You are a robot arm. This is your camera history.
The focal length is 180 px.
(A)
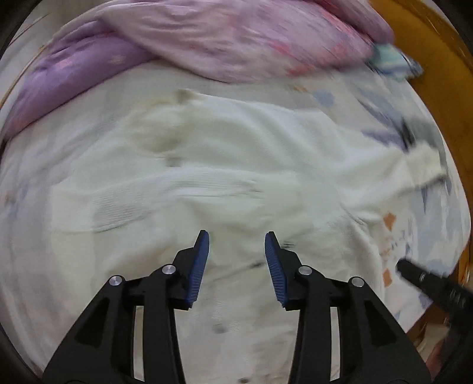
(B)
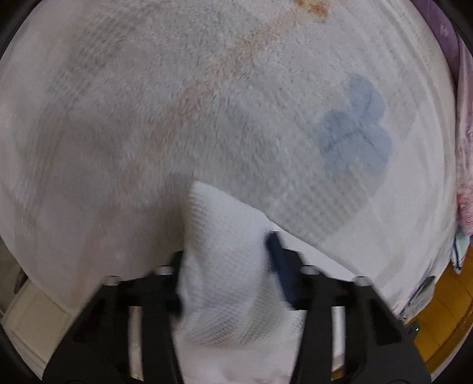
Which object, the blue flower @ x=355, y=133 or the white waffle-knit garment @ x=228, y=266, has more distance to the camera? The blue flower
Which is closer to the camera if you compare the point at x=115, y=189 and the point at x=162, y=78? The point at x=162, y=78
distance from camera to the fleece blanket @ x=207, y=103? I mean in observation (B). Approximately 12.2 centimeters
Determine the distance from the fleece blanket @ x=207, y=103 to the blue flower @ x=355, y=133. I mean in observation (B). Approximately 12.5 centimeters
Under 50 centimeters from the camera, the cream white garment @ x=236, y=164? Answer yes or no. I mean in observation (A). Yes
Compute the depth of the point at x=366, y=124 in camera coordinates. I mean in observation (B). Approximately 12.8 centimeters
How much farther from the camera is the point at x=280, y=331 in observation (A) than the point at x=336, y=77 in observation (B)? 7.6 centimeters
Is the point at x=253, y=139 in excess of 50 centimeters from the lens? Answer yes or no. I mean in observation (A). No
